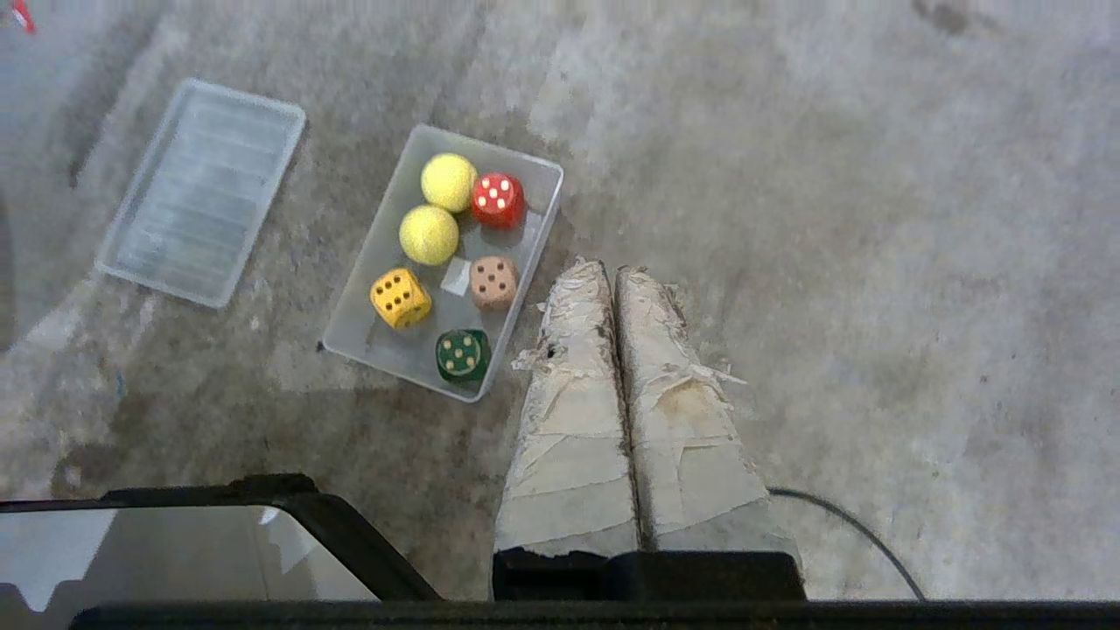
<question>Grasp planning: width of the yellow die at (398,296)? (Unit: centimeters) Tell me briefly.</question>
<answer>Something like 5.4 centimetres.</answer>
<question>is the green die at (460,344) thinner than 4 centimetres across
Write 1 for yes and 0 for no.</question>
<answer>0</answer>
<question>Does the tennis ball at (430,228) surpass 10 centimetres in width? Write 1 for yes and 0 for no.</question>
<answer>0</answer>
